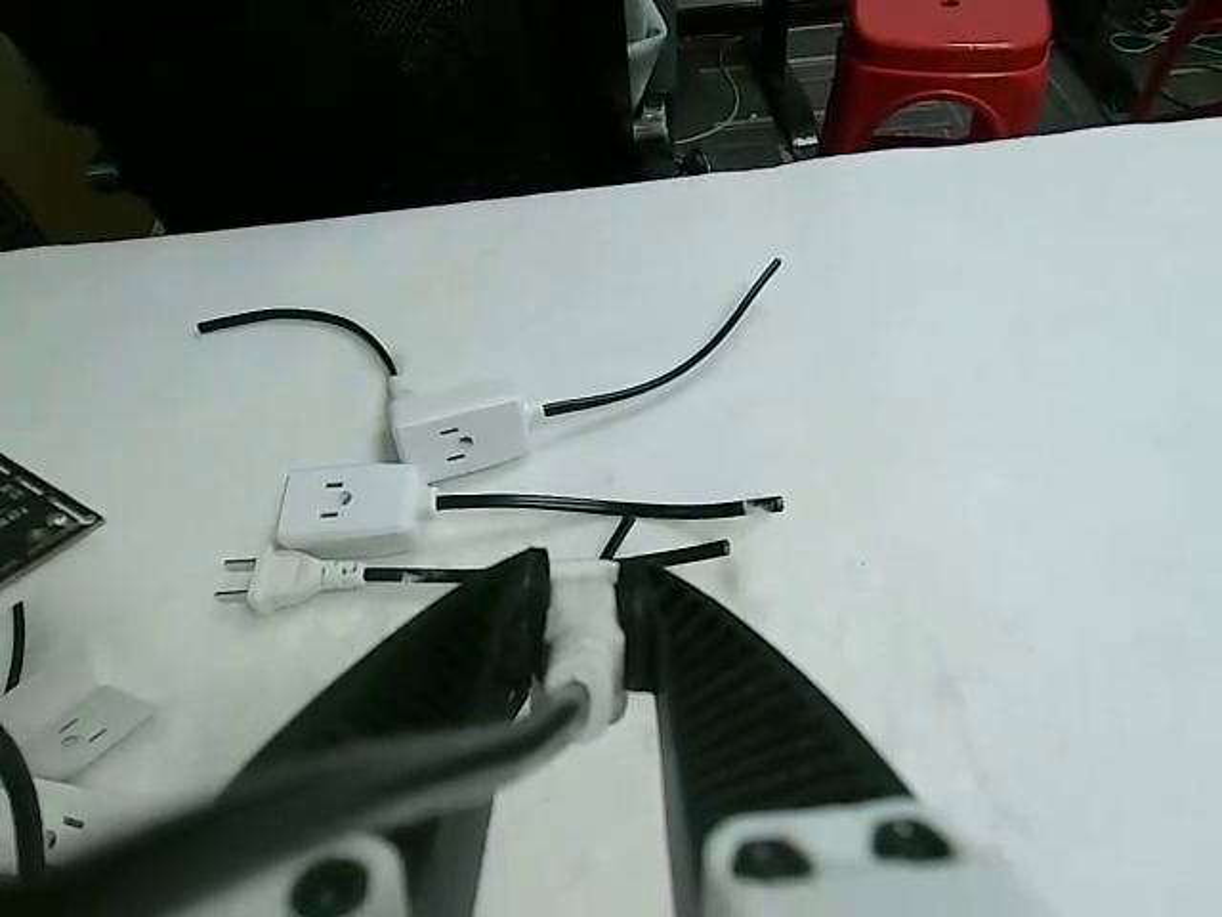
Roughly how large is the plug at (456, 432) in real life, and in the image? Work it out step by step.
Physical size ≈ 5.1 cm
Edge pixels: (392, 430), (529, 435)
Size in the image = sqrt((529 - 392)^2 + (435 - 430)^2) = 137 px
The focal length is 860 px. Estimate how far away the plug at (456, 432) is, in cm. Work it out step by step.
Depth = focal length * physical size / size in the image = 860 * 5.1 / 137 = 32.0 cm
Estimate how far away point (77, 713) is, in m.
0.289
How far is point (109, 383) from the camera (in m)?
0.402
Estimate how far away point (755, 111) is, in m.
1.713
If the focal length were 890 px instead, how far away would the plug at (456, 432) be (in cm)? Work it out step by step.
Depth = focal length * physical size / size in the image = 890 * 5.1 / 137 = 33.1 cm
